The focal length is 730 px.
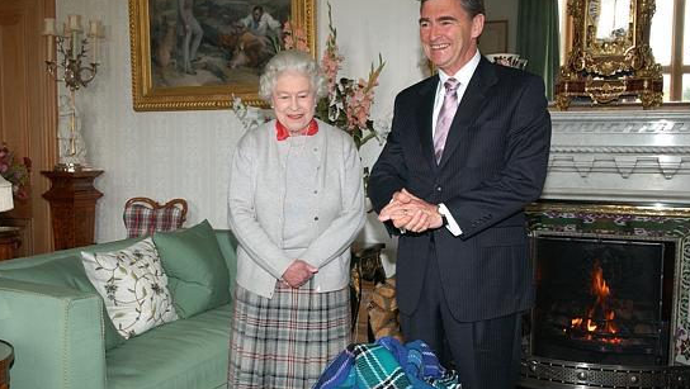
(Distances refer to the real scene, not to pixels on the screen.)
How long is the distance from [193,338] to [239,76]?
2.10m

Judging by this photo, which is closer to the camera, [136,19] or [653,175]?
[653,175]

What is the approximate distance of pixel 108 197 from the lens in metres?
5.13

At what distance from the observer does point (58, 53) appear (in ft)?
16.8

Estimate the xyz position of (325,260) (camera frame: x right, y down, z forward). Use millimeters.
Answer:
(-64, 212, 2338)

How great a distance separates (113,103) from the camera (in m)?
5.07

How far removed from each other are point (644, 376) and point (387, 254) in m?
1.49

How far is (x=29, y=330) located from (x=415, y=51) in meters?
2.67

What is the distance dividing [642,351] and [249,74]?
2787mm

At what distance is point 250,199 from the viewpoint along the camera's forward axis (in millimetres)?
2395

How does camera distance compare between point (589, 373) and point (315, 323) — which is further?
point (589, 373)

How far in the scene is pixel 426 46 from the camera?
1902 millimetres

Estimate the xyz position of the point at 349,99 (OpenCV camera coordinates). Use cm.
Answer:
(2, -47, 364)

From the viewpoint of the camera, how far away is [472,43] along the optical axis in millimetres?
1923

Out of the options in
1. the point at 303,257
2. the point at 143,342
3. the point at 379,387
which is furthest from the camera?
the point at 143,342

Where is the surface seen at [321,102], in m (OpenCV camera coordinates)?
(-0.12, -0.46, 3.66)

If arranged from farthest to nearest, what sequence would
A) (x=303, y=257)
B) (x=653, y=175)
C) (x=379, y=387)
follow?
(x=653, y=175)
(x=303, y=257)
(x=379, y=387)

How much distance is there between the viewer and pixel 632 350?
3.88m

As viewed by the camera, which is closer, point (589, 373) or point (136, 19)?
point (589, 373)

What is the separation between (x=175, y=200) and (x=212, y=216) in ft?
0.86

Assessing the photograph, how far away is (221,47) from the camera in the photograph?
4.66 m

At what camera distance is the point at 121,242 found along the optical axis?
3417 mm

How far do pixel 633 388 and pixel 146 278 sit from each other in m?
2.45
